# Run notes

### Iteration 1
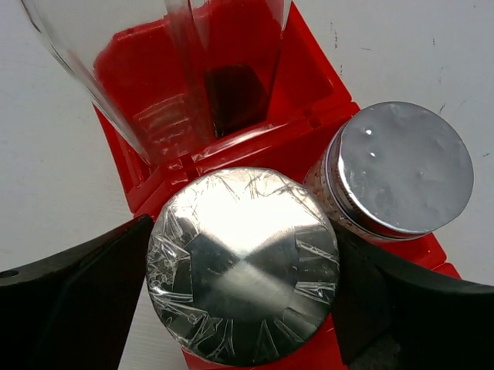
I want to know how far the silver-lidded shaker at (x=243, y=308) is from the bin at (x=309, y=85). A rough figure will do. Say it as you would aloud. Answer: Twenty centimetres

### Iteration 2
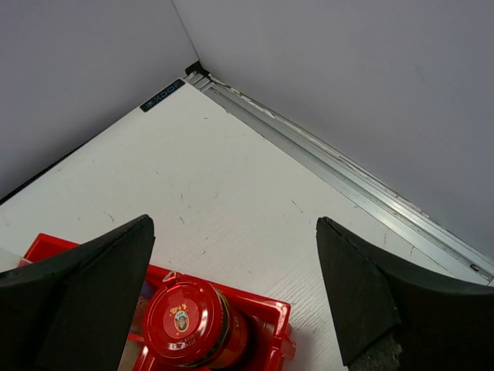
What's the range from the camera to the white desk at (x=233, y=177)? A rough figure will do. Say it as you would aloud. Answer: Forty-seven centimetres
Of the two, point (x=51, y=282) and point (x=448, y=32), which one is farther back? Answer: Point (x=448, y=32)
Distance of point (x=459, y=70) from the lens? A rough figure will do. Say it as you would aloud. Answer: Twenty-five centimetres
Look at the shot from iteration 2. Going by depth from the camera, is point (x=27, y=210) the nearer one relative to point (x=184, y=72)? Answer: Yes
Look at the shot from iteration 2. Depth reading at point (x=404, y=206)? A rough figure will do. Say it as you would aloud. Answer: Forty centimetres
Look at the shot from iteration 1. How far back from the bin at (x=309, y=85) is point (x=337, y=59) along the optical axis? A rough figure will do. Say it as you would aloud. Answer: Seven centimetres
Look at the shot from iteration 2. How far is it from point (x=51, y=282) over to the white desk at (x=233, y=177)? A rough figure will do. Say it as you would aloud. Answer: Forty centimetres
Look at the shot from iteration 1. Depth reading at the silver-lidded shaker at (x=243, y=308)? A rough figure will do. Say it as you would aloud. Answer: Ten centimetres
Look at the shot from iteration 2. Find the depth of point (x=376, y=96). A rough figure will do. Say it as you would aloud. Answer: Thirty-four centimetres
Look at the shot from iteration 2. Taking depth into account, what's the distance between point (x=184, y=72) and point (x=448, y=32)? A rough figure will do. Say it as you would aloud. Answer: Fifty-six centimetres
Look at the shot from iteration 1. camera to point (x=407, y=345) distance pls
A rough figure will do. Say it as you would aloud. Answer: Seven centimetres
